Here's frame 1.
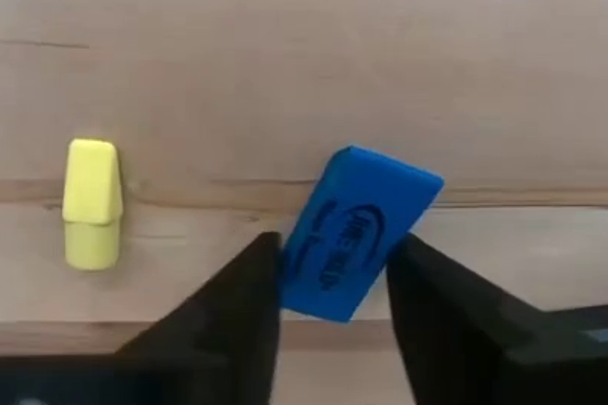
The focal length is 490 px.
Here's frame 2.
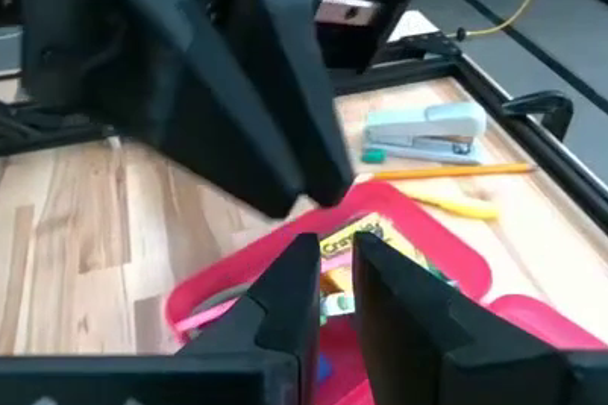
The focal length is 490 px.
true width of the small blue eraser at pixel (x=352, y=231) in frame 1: 2.0 centimeters.
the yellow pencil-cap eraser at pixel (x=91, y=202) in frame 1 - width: 1.2 centimeters.
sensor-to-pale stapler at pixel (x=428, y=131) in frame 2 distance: 49.0 centimeters.
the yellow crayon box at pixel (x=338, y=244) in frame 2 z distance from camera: 39.2 centimeters.
